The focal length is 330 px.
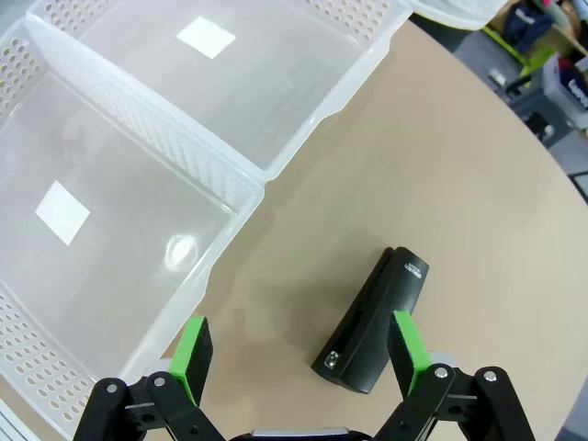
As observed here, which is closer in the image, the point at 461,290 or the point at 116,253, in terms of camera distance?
the point at 116,253

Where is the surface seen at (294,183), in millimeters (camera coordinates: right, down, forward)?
(-1, -35, 272)

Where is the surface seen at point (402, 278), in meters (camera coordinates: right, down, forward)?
(0.079, 0.039, 0.235)

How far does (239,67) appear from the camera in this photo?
27.8 cm

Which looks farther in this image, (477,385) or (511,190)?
(511,190)

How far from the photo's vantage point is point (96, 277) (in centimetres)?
23.3

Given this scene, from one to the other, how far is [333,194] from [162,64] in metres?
0.197

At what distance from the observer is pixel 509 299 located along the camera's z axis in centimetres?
29.1

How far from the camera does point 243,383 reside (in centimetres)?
24.1

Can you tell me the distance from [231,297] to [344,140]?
0.536ft

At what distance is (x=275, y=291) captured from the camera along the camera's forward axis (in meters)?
0.257

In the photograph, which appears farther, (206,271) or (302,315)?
(302,315)

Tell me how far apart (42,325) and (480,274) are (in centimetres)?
40.5

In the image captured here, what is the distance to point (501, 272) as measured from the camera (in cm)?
29.4

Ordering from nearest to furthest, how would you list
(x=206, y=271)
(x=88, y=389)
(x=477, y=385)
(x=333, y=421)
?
(x=477, y=385) → (x=206, y=271) → (x=88, y=389) → (x=333, y=421)

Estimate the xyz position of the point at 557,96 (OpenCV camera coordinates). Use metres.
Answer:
(1.076, -0.534, 0.990)

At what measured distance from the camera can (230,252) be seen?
25.6cm

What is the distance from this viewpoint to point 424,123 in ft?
0.992

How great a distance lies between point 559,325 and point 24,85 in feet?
2.132

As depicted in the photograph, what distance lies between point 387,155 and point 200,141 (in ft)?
0.563

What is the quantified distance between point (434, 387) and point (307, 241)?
0.585 feet

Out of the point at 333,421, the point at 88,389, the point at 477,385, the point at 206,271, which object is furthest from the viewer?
the point at 333,421

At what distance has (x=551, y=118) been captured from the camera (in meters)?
1.121
